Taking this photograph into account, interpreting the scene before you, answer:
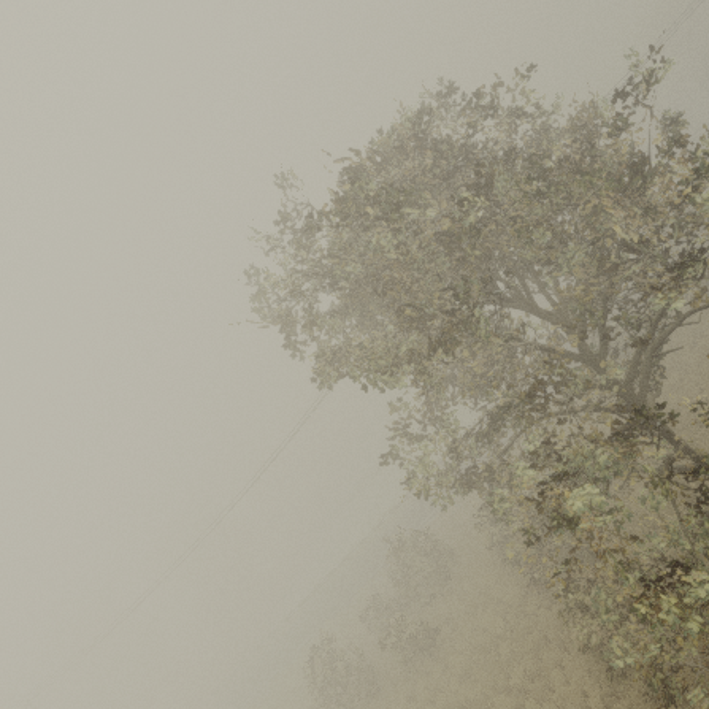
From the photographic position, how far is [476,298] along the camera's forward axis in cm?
988

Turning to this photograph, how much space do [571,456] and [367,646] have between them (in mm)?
24170

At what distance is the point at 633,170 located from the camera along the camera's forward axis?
10147 millimetres

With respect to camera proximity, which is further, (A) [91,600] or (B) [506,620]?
(A) [91,600]

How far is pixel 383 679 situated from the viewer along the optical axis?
25608mm

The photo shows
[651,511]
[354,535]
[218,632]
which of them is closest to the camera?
[651,511]

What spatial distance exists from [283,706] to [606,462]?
1214 inches

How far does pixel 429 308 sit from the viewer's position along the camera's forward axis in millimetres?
9727

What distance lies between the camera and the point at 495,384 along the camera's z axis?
11005mm

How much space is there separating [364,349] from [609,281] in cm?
541

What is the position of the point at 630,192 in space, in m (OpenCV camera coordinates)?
(5.48, -3.32, 10.44)

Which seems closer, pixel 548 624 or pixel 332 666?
pixel 548 624

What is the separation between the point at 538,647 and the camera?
59.8 ft

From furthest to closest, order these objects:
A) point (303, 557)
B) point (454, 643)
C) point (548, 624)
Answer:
point (303, 557) → point (454, 643) → point (548, 624)

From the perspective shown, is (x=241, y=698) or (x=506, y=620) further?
(x=241, y=698)

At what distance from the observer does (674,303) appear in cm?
976
